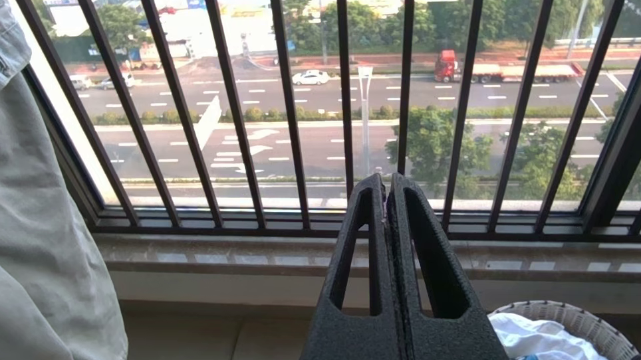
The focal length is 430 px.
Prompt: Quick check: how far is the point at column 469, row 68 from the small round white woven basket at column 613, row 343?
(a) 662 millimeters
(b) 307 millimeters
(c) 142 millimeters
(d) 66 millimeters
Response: (a)

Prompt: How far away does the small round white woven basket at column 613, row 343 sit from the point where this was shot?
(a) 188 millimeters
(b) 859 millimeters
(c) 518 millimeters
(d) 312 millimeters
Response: (b)

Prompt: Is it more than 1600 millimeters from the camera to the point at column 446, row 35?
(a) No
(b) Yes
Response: (a)

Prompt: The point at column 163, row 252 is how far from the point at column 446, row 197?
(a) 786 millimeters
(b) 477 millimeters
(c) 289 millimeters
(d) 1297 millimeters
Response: (a)

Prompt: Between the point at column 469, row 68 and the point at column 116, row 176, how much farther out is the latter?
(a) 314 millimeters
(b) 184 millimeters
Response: (a)

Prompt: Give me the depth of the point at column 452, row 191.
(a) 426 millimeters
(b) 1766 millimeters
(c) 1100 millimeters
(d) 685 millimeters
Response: (c)

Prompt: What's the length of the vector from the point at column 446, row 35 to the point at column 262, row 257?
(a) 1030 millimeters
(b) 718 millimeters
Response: (b)

